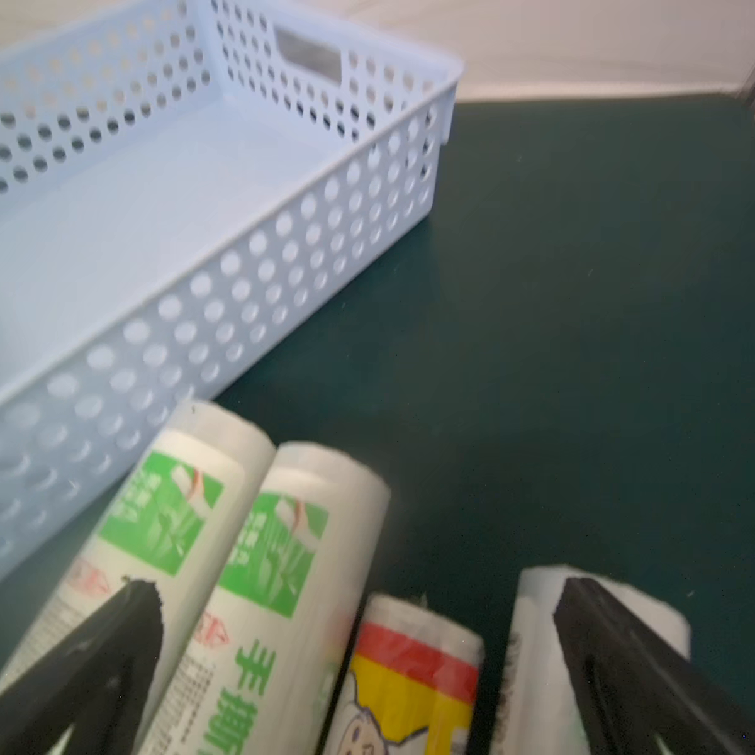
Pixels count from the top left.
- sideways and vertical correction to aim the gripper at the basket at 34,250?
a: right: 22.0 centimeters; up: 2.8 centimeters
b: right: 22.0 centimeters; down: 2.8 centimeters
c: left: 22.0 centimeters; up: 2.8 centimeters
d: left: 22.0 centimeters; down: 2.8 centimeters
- c
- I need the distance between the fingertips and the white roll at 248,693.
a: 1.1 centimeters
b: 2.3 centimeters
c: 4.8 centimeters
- c
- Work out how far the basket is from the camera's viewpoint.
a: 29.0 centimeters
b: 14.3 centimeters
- a
